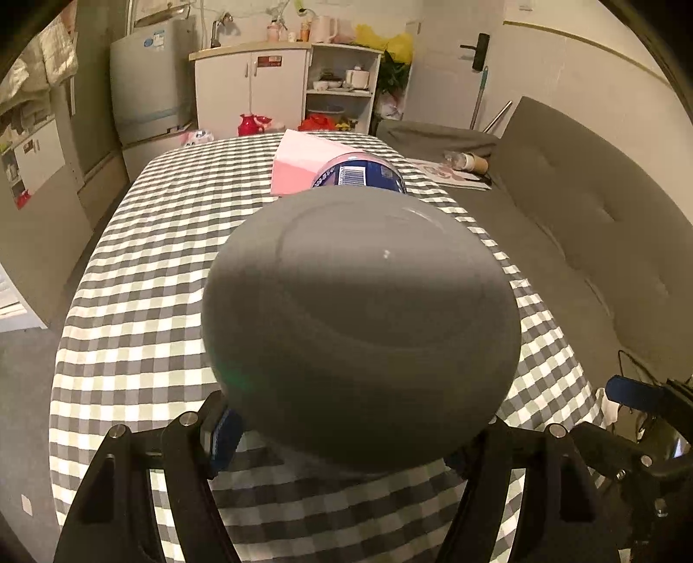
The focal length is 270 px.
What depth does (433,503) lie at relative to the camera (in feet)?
0.303

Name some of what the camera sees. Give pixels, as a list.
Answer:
- grey cup (360, 321)

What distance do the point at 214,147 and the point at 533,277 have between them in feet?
2.480

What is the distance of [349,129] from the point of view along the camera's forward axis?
1.671m

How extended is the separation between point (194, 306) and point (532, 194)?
106.7 cm

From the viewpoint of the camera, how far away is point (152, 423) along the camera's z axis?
4.03 inches

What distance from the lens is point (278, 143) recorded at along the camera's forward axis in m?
0.348

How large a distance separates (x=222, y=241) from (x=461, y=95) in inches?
64.40

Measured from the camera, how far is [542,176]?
26.55 inches

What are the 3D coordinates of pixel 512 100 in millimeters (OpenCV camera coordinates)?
(814, -908, 771)

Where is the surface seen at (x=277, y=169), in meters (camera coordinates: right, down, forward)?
(-0.048, -0.103, 0.194)

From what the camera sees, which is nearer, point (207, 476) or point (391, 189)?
point (207, 476)

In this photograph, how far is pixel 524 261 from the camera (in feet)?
1.922

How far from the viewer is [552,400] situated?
0.419 feet

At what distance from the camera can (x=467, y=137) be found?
2.849 ft

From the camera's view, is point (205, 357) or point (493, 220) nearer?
point (205, 357)

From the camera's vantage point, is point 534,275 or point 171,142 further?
point 171,142

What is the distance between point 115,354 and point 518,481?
25.1cm
